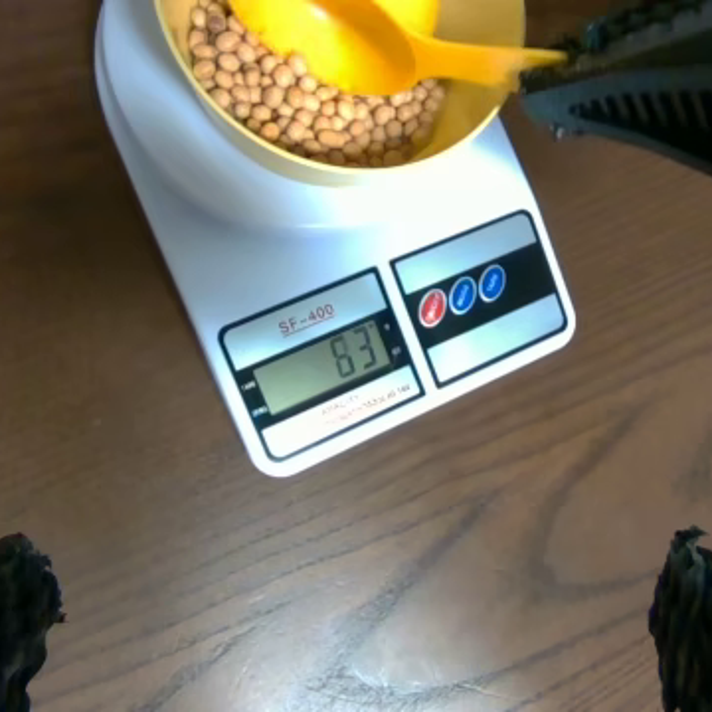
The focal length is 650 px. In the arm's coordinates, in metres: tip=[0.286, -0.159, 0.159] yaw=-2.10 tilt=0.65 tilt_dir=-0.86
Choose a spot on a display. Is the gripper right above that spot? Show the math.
Display: at (339, 358)
Spot straight below the gripper: (256, 502)
Gap right in the picture ≈ 0.029 m
Gap up in the picture ≈ 0.056 m
Picture right, in the arm's axes = (cos(yaw), sin(yaw)) = (cos(-2.10), sin(-2.10)) = (-0.505, -0.863)
Picture up, in the arm's axes = (-sin(yaw), cos(yaw)) = (0.863, -0.505)
Move = gap right · picture right + gap up · picture up = 0.029 · (-0.505, -0.863) + 0.056 · (0.863, -0.505) = (0.034, -0.053) m
Target = tip + move = (0.286, -0.159) + (0.034, -0.053) = (0.320, -0.212) m
Distance to move = √(0.034² + (-0.053)²) = 0.063 m
Lined up (within 0.02 m)? 0.063 ≥ 0.02, so no
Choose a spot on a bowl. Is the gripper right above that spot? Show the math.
Bowl: at (461, 121)
Spot straight below the gripper: (256, 502)
Gap right in the picture ≈ 0.060 m
Gap up in the picture ≈ 0.131 m
Picture right, in the arm's axes = (cos(yaw), sin(yaw)) = (cos(-2.10), sin(-2.10)) = (-0.505, -0.863)
Picture up, in the arm's axes = (-sin(yaw), cos(yaw)) = (0.863, -0.505)
Move = gap right · picture right + gap up · picture up = 0.060 · (-0.505, -0.863) + 0.131 · (0.863, -0.505) = (0.083, -0.118) m
Target = tip + move = (0.286, -0.159) + (0.083, -0.118) = (0.369, -0.277) m
Distance to move = √(0.083² + (-0.118)²) = 0.144 m
Lined up (within 0.02 m)? 0.144 ≥ 0.02, so no
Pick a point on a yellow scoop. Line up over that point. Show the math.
Yellow scoop: at (368, 56)
Spot straight below the gripper: (256, 502)
Gap right in the picture ≈ 0.027 m
Gap up in the picture ≈ 0.150 m
Picture right, in the arm's axes = (cos(yaw), sin(yaw)) = (cos(-2.10), sin(-2.10)) = (-0.505, -0.863)
Picture up, in the arm's axes = (-sin(yaw), cos(yaw)) = (0.863, -0.505)
Move = gap right · picture right + gap up · picture up = 0.027 · (-0.505, -0.863) + 0.150 · (0.863, -0.505) = (0.116, -0.099) m
Target = tip + move = (0.286, -0.159) + (0.116, -0.099) = (0.402, -0.258) m
Distance to move = √(0.116² + (-0.099)²) = 0.153 m
Lined up before moving (within 0.02 m)? 0.153 ≥ 0.02, so no
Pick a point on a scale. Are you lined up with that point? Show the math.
Scale: at (374, 293)
Spot straight below the gripper: (256, 502)
Gap right in the picture ≈ 0.042 m
Gap up in the picture ≈ 0.081 m
Picture right, in the arm's axes = (cos(yaw), sin(yaw)) = (cos(-2.10), sin(-2.10)) = (-0.505, -0.863)
Picture up, in the arm's axes = (-sin(yaw), cos(yaw)) = (0.863, -0.505)
Move = gap right · picture right + gap up · picture up = 0.042 · (-0.505, -0.863) + 0.081 · (0.863, -0.505) = (0.049, -0.077) m
Target = tip + move = (0.286, -0.159) + (0.049, -0.077) = (0.335, -0.236) m
Distance to move = √(0.049² + (-0.077)²) = 0.091 m
Lined up (within 0.02 m)? 0.091 ≥ 0.02, so no
